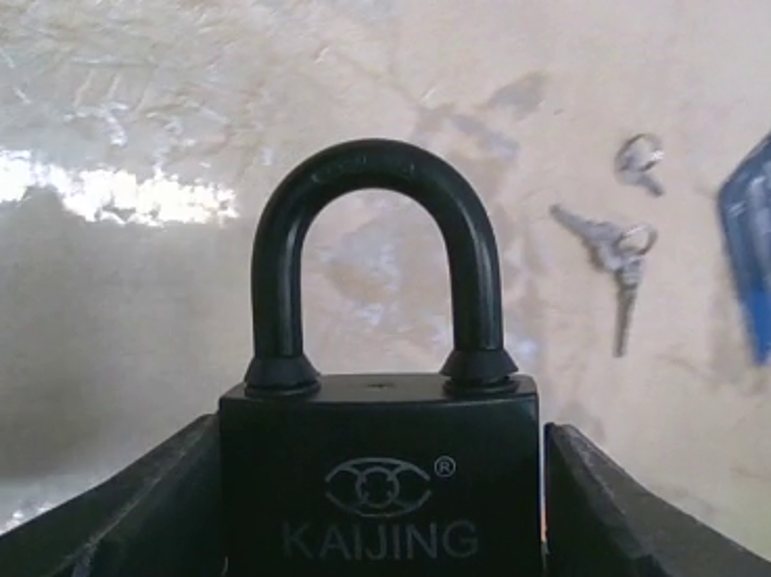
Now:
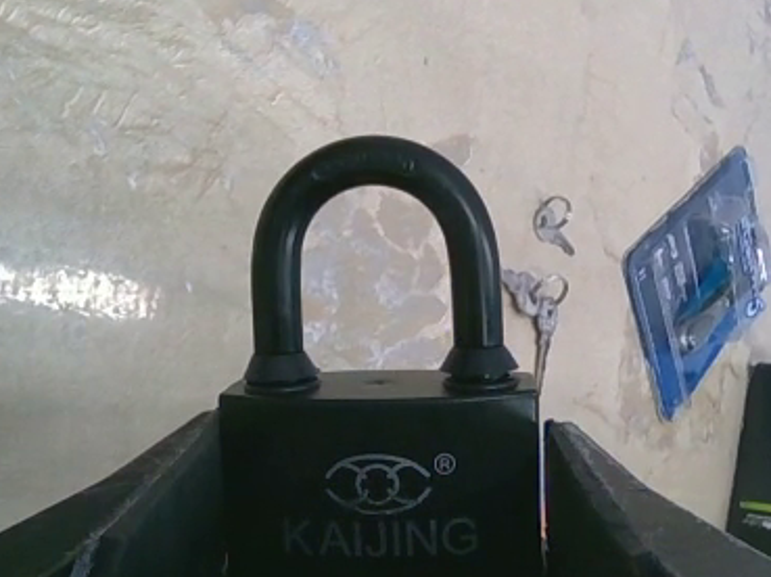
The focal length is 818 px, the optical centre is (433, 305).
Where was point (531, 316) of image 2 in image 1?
[614, 270]
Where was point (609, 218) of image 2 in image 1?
[701, 150]
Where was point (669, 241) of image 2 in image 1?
[769, 168]
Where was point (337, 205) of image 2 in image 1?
hidden
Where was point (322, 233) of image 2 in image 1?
[378, 204]
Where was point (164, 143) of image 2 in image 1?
[193, 122]
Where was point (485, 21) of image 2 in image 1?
out of view
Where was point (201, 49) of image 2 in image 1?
[230, 6]
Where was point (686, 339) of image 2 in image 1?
out of view
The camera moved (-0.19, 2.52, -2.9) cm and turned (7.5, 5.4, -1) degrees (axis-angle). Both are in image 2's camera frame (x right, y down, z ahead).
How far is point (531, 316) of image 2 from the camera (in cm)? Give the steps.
Same point in image 1: (614, 270)
Lens distortion: small
Without the rotation = (614, 270) rotated by (-7.5, -5.4, 1) degrees = (535, 380)
Shift in y = 380 − 316 = 64 px
Pixels from centre = 380 − 305 = 75 px
Depth = (focal length × move down − pixels from centre × move ahead) / shift = (818 × 2.52 − 75 × (-2.9)) / 64 = (2061.36 − (-217.5)) / 64 = 2278.86 / 64 = 35.6 cm
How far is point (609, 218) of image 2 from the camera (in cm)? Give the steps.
Same point in image 1: (701, 150)
Lens distortion: small
Without the rotation = (701, 150) rotated by (-7.5, -5.4, 1) degrees = (616, 265)
Shift in y = 265 − 218 = 47 px
Pixels from centre = 265 − 305 = -40 px
Depth = (focal length × move down − pixels from centre × move ahead) / shift = (818 × 2.52 − (-40) × (-2.9)) / 47 = (2061.36 − 116) / 47 = 1945.36 / 47 = 41.4 cm
